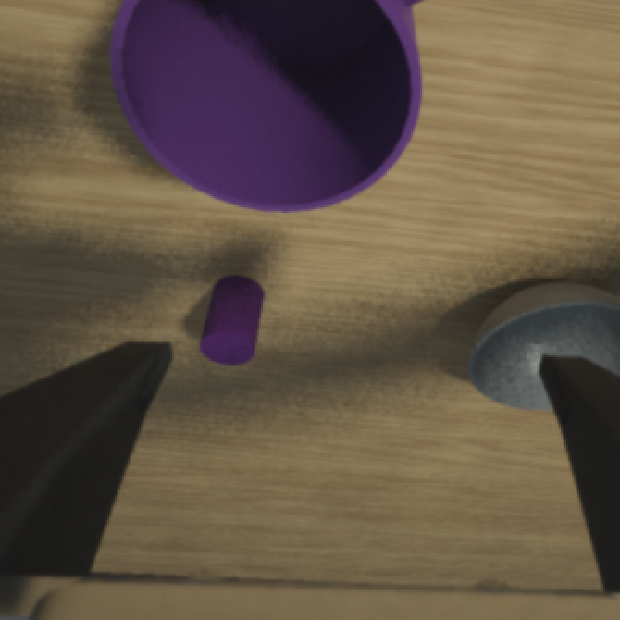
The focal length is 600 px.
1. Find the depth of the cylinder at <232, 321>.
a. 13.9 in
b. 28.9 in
a.
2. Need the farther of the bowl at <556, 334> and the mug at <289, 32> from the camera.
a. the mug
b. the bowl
b.
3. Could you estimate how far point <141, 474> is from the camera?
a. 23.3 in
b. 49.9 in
a.
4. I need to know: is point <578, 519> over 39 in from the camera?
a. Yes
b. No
b.
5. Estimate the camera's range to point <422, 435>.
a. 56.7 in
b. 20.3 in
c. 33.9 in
b.
